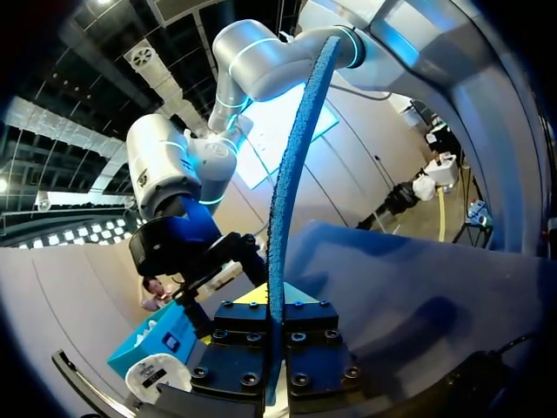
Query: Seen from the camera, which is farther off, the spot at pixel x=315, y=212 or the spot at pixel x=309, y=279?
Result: the spot at pixel x=315, y=212
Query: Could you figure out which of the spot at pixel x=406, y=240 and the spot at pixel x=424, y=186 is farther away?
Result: the spot at pixel x=424, y=186
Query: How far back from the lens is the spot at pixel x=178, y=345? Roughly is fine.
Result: ~388 mm
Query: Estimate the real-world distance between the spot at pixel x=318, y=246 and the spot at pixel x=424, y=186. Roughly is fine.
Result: ~1842 mm
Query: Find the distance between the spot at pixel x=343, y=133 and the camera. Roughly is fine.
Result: ~2056 mm
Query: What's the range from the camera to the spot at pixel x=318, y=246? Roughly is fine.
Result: ~618 mm
